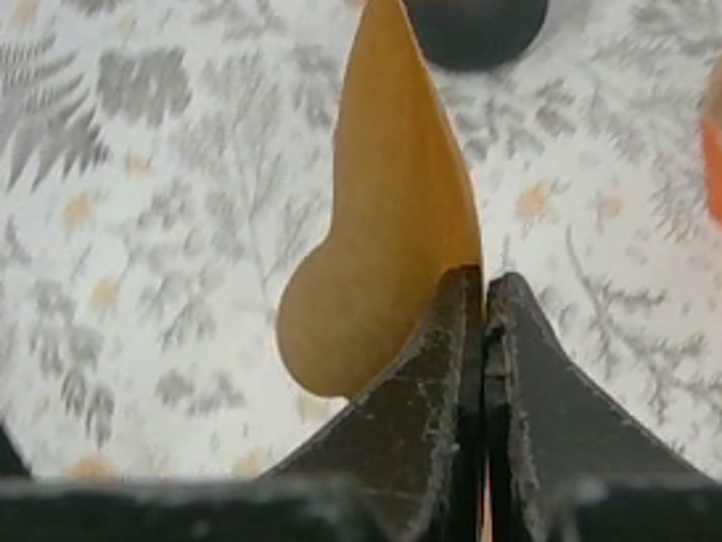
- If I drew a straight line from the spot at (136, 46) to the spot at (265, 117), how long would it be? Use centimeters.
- 10.9 centimetres
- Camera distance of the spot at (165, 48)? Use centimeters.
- 64.7 centimetres
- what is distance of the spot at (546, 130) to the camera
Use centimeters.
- 54.7 centimetres
